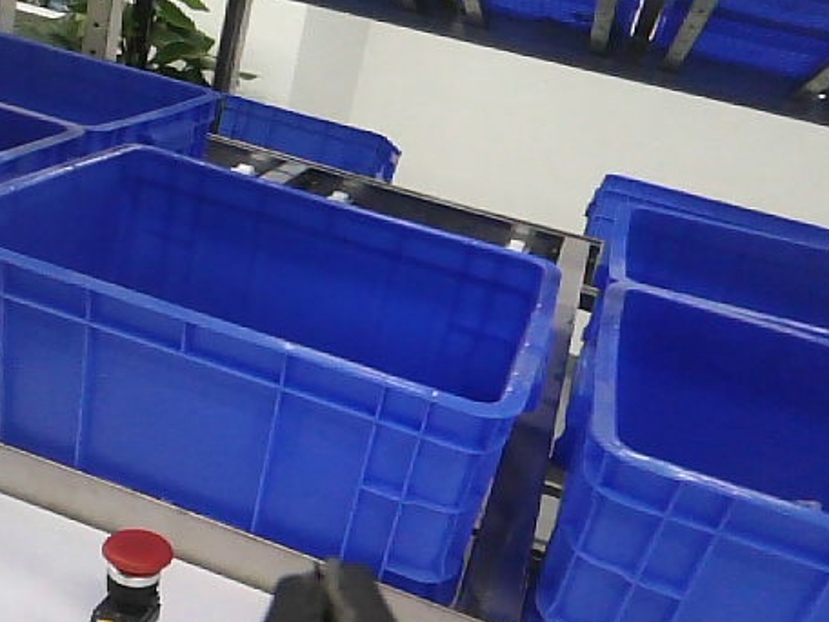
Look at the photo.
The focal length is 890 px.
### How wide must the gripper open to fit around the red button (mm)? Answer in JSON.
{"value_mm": 36}

